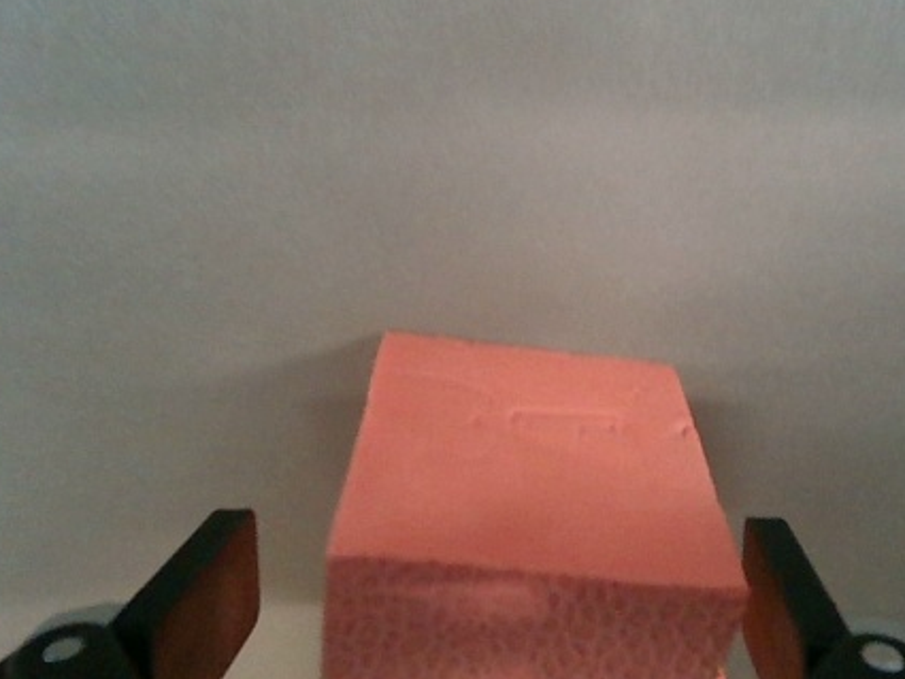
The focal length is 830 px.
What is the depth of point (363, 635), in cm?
11.5
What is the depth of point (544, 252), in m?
0.16
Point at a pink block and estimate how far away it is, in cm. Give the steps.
Location: (539, 588)
Edge pixels: (331, 541), (731, 541)
Size in the image = 731 - 331 = 400 px
Real size ≈ 5.8 cm
Distance = focal length * real size / size in the image = 830 * 5.8 / 400 = 12.0 cm
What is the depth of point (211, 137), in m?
0.15
